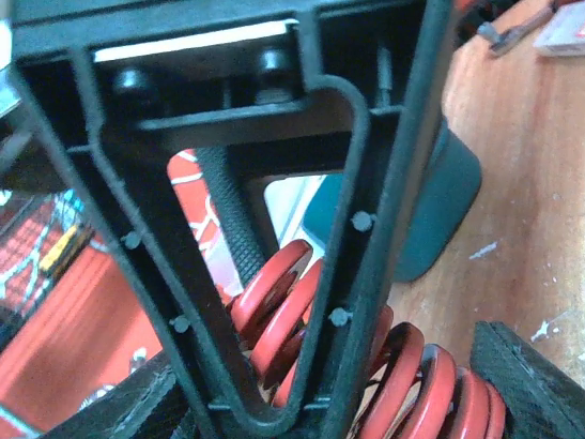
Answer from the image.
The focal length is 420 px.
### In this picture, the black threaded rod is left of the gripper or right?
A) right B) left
B

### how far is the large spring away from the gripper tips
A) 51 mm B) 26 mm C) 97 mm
B

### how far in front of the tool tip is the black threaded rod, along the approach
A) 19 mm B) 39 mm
A

